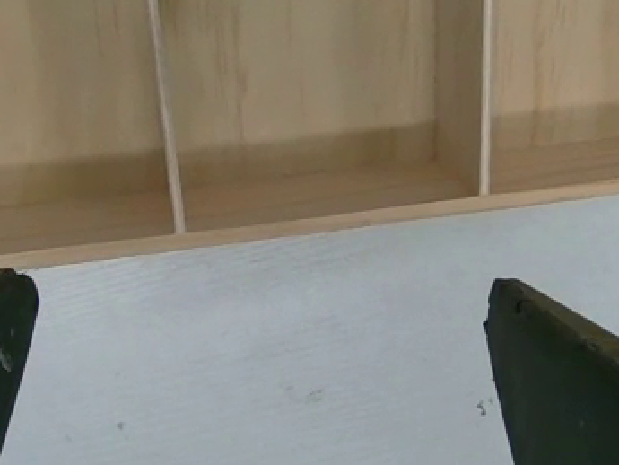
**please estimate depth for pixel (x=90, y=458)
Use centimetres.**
34.7 centimetres

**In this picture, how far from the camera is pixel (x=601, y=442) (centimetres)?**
9.7 centimetres

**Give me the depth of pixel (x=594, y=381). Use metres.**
0.099 metres

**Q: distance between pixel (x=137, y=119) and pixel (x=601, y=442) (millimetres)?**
228 millimetres

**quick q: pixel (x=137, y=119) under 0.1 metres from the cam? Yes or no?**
No

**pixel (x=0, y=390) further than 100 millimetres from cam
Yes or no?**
Yes

